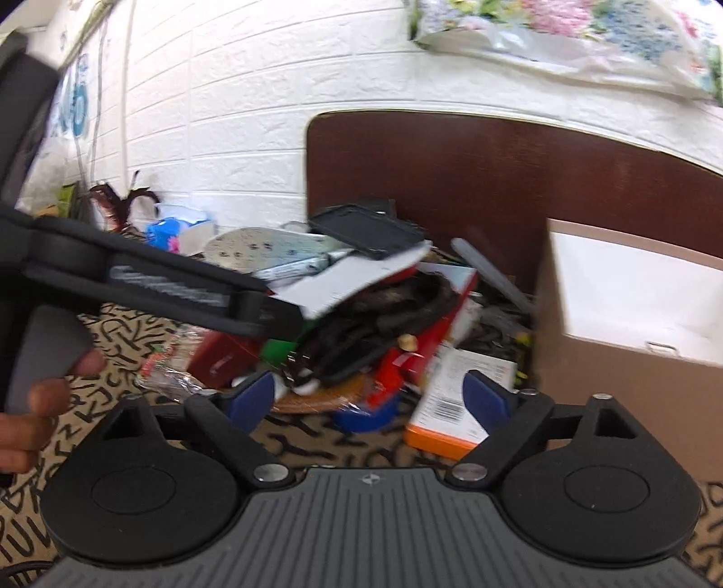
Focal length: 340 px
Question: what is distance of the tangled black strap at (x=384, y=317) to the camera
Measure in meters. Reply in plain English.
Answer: The tangled black strap at (x=384, y=317) is at a depth of 0.257 m.

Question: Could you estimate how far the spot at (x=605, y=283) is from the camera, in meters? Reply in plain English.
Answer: The estimated depth of the spot at (x=605, y=283) from the camera is 0.354 m.

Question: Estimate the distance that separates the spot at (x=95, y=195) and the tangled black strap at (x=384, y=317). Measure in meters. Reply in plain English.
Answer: A straight line from the spot at (x=95, y=195) to the tangled black strap at (x=384, y=317) would be 0.827 m long.

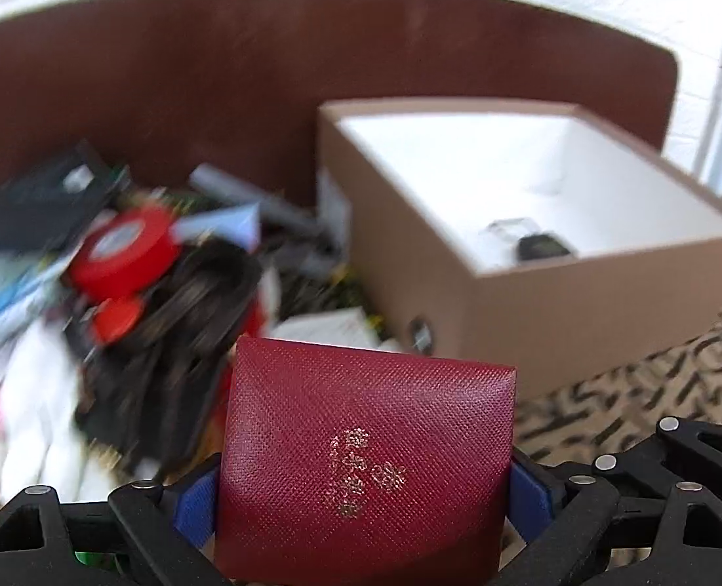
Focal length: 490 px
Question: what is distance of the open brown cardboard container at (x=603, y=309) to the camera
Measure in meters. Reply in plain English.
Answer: The open brown cardboard container at (x=603, y=309) is at a depth of 0.269 m.

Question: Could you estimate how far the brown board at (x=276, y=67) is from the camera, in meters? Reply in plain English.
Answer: The estimated depth of the brown board at (x=276, y=67) from the camera is 0.386 m.

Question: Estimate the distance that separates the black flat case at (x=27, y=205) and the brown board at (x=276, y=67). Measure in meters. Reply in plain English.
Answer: A straight line from the black flat case at (x=27, y=205) to the brown board at (x=276, y=67) would be 0.230 m long.

